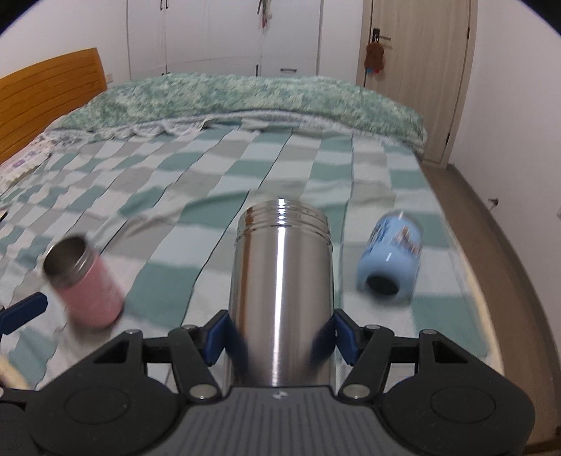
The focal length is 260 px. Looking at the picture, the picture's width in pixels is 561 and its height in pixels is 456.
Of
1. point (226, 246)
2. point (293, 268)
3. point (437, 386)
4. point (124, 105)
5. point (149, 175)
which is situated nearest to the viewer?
point (437, 386)

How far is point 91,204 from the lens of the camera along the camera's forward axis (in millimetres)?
502

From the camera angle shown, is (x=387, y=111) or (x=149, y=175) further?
(x=387, y=111)

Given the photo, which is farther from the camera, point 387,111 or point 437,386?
point 387,111

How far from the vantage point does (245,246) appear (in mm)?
132

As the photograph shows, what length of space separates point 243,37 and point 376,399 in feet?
7.422

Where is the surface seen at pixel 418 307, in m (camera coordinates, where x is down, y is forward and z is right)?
(0.074, 0.320, 0.189)

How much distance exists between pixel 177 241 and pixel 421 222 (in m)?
0.455

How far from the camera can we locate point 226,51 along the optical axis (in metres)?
1.592

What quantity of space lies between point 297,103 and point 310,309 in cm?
88.6

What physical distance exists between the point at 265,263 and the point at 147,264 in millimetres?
331

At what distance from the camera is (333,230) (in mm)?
452

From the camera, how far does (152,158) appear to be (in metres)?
0.675

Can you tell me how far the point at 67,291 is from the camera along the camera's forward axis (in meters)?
0.224

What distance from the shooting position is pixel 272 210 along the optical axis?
135 mm

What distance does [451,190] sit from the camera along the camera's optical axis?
167.7cm

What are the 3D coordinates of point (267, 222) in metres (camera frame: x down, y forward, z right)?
(-0.016, 0.132, -0.007)

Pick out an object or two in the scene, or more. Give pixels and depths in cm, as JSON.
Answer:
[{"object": "green patterned quilt", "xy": [245, 94], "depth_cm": 83.9}, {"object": "steel cup", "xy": [280, 291], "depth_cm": 11.4}, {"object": "door", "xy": [413, 70], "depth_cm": 144.2}, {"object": "bed", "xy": [367, 182], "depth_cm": 55.5}, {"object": "blue cup", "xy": [389, 259], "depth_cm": 30.2}]
